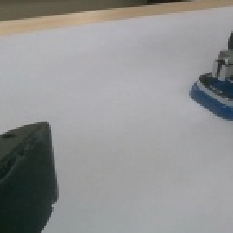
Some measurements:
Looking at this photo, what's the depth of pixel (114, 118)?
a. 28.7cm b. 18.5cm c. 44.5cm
a. 28.7cm
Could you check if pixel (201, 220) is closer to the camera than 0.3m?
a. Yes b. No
a. Yes
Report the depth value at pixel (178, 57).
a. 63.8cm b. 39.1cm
b. 39.1cm
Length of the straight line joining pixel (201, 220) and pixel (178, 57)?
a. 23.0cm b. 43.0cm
a. 23.0cm
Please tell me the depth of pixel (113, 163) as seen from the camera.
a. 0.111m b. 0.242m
b. 0.242m
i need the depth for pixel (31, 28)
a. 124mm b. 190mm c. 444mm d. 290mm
c. 444mm
